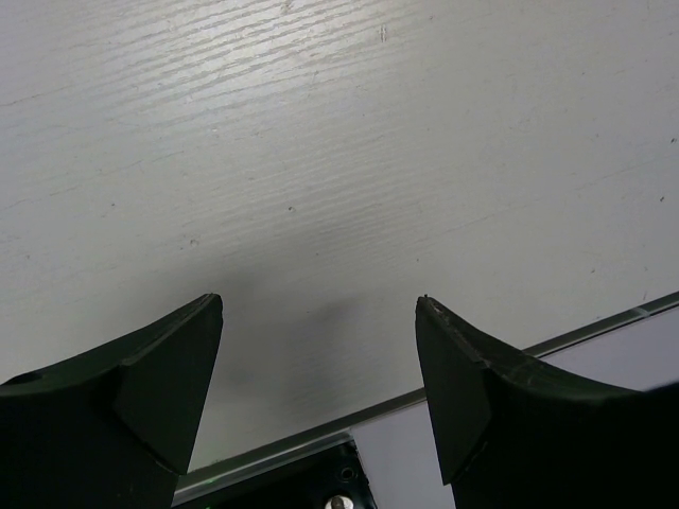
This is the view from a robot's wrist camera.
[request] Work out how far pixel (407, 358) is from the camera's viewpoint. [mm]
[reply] about 256 millimetres
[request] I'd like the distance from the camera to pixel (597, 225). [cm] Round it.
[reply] about 25 centimetres
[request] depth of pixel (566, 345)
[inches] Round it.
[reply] about 11 inches
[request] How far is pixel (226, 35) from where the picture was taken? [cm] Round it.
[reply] about 19 centimetres
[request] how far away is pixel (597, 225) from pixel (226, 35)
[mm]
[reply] about 237 millimetres
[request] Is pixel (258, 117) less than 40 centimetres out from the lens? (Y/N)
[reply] Y
